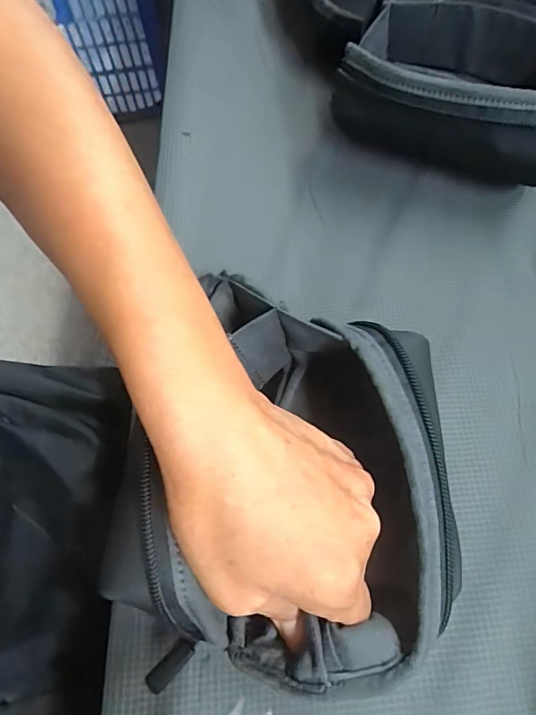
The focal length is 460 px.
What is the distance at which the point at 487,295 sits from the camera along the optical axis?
1.056 ft

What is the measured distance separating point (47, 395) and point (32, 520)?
103mm

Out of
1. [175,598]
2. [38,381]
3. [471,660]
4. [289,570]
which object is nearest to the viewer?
[289,570]

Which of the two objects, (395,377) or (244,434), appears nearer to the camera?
(244,434)

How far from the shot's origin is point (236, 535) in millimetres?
152

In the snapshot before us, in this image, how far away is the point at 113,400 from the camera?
41.5 centimetres

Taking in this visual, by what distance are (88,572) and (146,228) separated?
0.283m

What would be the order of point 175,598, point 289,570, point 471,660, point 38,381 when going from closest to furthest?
point 289,570 < point 175,598 < point 471,660 < point 38,381

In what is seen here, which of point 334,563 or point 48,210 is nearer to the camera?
point 334,563

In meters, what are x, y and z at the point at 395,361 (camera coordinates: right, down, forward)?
(0.055, 0.002, 0.193)

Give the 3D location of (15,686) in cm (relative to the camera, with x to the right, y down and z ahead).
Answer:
(-16.9, 22.3, 31.8)

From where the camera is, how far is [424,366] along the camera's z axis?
0.200m

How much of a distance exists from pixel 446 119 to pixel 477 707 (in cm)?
32.7

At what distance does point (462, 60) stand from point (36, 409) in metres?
0.419

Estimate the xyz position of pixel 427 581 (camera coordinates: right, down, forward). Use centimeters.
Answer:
(5.9, 8.2, 16.3)

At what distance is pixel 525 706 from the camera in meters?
0.208

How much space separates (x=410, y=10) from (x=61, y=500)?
0.433 metres

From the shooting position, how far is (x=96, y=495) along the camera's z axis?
0.362 meters

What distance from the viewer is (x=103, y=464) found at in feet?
1.218

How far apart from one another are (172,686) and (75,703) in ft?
0.481

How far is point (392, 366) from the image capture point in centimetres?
19.1

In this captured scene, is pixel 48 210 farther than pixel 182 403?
Yes

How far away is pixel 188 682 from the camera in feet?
0.724
